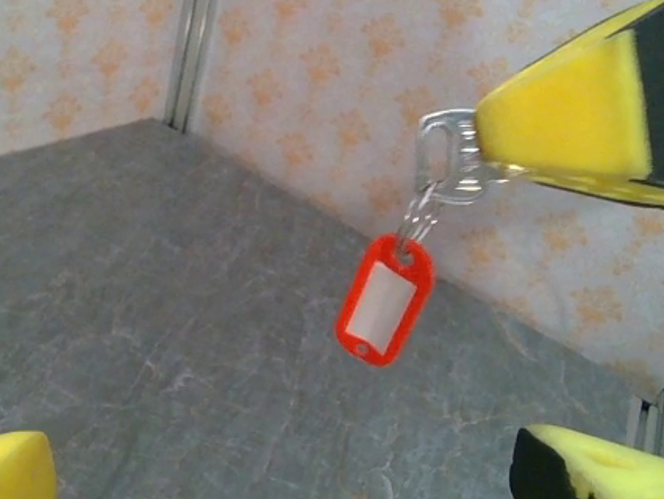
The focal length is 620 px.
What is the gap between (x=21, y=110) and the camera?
2.229ft

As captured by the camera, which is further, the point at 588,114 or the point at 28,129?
the point at 28,129

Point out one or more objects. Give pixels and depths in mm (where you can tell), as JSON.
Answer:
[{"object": "key", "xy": [453, 157], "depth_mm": 164}, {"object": "keyring", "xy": [389, 301]}]

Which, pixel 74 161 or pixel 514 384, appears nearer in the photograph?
pixel 514 384

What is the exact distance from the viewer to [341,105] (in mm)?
800

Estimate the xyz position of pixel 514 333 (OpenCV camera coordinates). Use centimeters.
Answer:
(19.8, 9.2, 69.7)

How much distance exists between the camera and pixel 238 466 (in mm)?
440

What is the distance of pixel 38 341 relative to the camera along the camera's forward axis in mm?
472

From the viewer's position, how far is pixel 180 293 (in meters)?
0.577

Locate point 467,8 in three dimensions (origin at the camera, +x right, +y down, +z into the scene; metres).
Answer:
(0.150, -0.267, 0.688)

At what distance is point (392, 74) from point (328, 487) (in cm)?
49.7

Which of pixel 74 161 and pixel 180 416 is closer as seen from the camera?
pixel 180 416

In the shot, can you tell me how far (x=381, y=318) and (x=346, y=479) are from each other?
12.66 inches

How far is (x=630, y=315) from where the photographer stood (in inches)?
28.40

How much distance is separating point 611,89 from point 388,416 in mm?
422

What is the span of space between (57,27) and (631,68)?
2.231 feet

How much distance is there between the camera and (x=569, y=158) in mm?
154

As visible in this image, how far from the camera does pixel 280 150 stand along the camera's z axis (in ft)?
2.856
